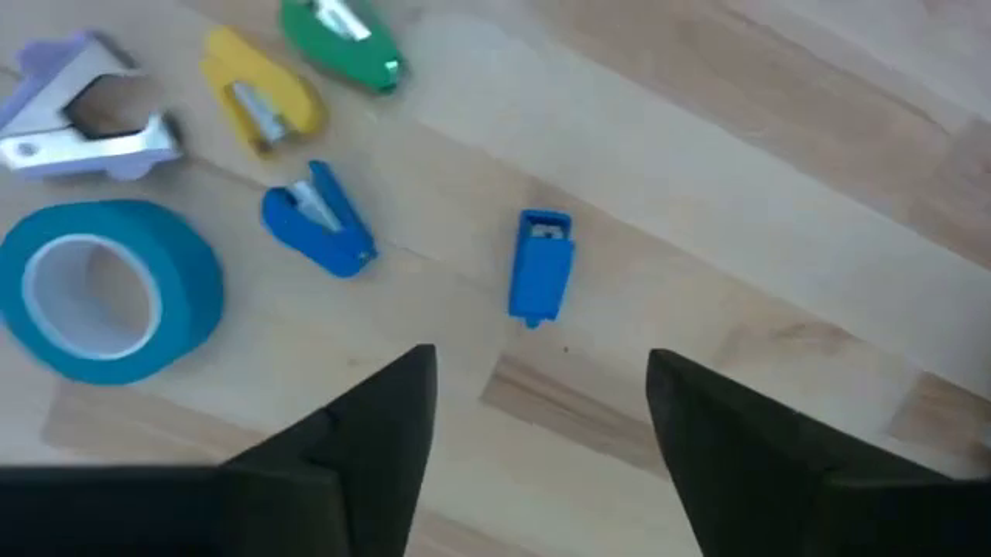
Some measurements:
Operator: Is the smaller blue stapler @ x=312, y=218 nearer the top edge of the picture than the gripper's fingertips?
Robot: yes
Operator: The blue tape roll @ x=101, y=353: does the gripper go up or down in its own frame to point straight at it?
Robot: down
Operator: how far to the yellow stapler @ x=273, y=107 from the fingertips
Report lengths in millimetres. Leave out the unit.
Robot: 120
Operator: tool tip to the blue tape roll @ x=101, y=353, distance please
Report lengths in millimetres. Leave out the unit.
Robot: 154
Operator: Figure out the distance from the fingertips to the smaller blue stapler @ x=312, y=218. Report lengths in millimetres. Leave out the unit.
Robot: 100
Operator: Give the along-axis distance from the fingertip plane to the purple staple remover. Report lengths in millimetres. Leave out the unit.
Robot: 71
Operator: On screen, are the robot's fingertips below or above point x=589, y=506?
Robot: above
